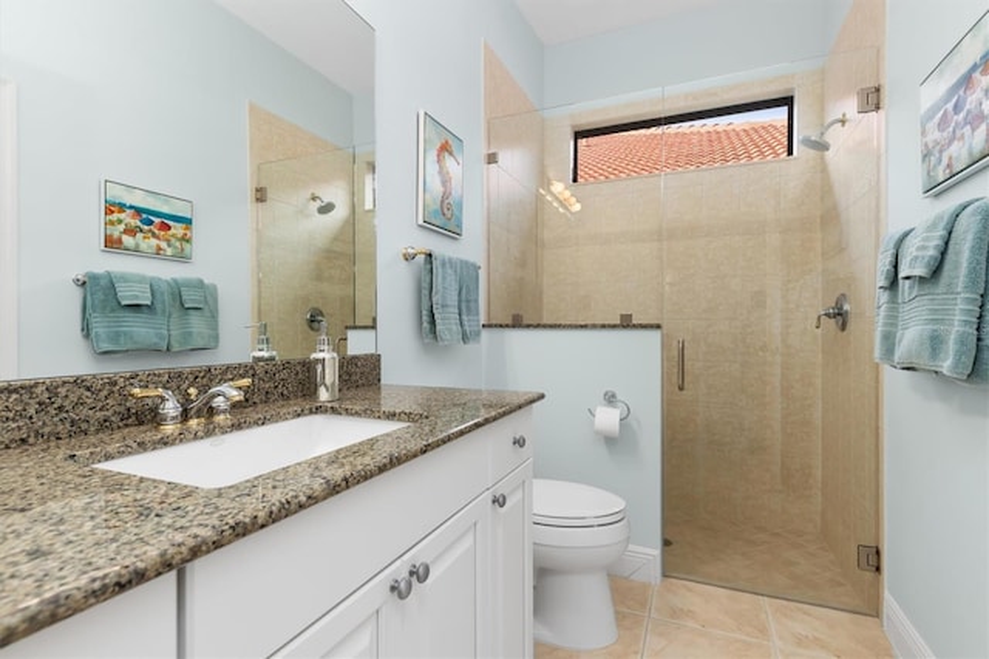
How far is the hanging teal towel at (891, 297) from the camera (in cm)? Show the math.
Edges: (897, 231), (880, 363)
Actual size ≈ 37.7 cm
Size in pixels = sqrt((897 - 880)^2 + (363 - 231)^2) = 133 px
Focal length ≈ 520 px
Distance = focal length * actual size / size in pixels = 520 * 37.7 / 133 = 147.4 cm
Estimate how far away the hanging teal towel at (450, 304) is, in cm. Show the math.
Edges: (448, 255), (450, 344)
Actual size ≈ 33.5 cm
Size in pixels = sqrt((450 - 448)^2 + (344 - 255)^2) = 89 px
Distance = focal length * actual size / size in pixels = 520 * 33.5 / 89 = 195.7 cm
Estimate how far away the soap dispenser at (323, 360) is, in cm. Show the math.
Edges: (320, 319), (331, 402)
Actual size ≈ 21.2 cm
Size in pixels = sqrt((331 - 320)^2 + (402 - 319)^2) = 84 px
Distance = focal length * actual size / size in pixels = 520 * 21.2 / 84 = 131.2 cm
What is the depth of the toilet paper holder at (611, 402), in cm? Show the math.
Edges: (587, 410), (631, 410)
Actual size ≈ 19.0 cm
Size in pixels = 631 - 587 = 44 px
Distance = focal length * actual size / size in pixels = 520 * 19.0 / 44 = 224.5 cm
